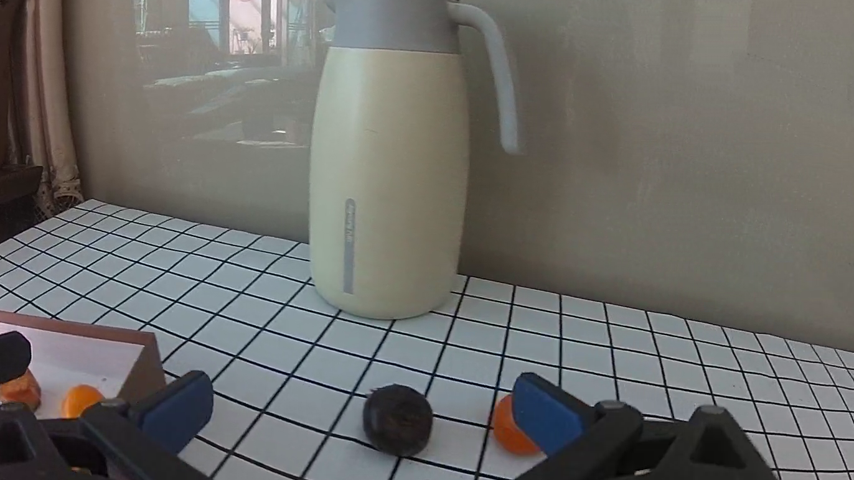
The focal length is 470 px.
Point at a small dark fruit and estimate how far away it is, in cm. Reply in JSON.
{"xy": [398, 418], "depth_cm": 25.4}
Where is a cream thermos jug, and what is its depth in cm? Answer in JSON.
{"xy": [391, 124], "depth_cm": 31.5}
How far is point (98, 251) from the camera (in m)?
0.47
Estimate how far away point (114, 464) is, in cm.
6.7
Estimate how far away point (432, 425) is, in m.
0.26
